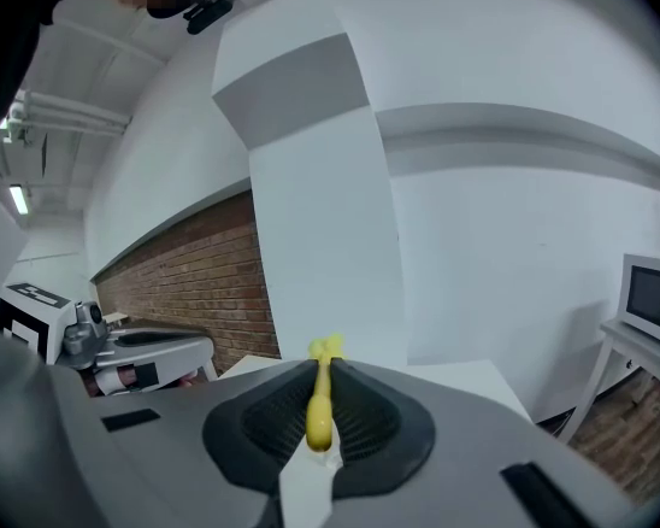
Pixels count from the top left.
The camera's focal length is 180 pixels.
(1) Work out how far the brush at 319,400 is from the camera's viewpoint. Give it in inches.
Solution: roughly 3.6 inches
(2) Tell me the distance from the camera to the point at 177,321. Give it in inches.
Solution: roughly 41.7 inches
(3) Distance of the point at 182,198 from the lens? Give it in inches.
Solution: roughly 27.9 inches
